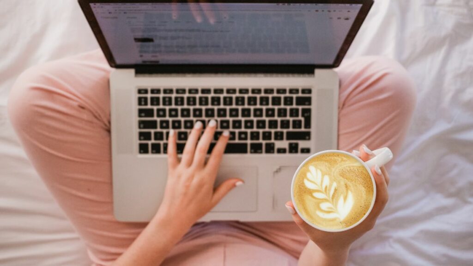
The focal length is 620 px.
Q: Find the depth of the coffee cup. Reply in plain English.
A: I'd say 0.722m.
Q: Which of the two, the laptop keyboard or the white ceramic mug, is further from the camera? Reply in plain English.
A: The farther one is the laptop keyboard.
Q: What's the distance to the surface at (141, 117) from the camera position? Reply in plain English.
A: Estimated at 0.915m.
Q: what is distance of the surface at (468, 144) to the camera
Reply in plain English.
A: Somewhere near 1.038m.
Q: Distance from the laptop keyboard @ (230, 114) to the white ceramic mug @ (368, 164)? Reply in plain English.
A: My estimate is 0.262m.
Q: What is the depth value of the surface at (200, 57)? Reply in plain English.
A: 0.905m.
